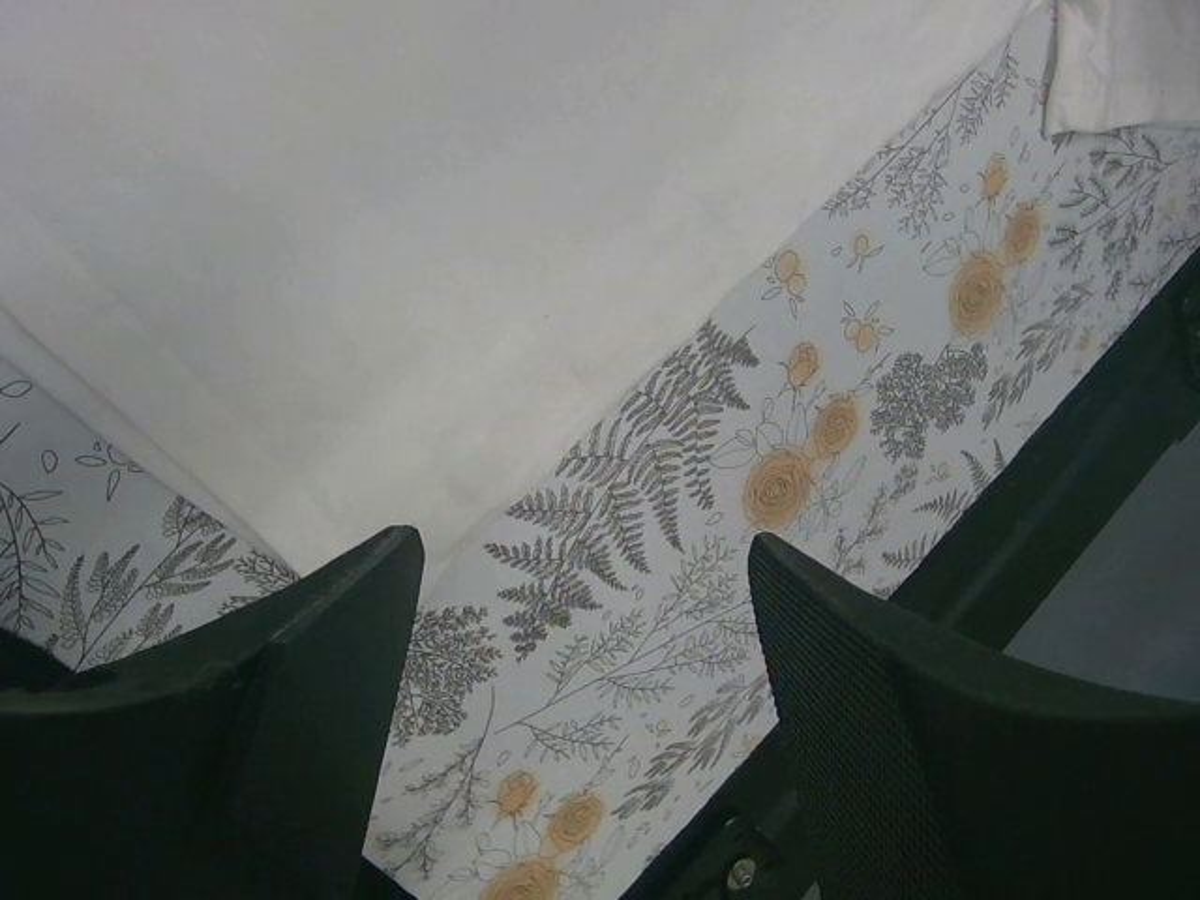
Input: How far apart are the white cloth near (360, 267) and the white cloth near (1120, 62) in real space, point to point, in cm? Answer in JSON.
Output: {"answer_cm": 39.5}
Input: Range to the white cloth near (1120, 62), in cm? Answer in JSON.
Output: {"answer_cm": 36.8}
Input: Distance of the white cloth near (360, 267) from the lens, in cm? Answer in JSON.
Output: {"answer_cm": 22.3}
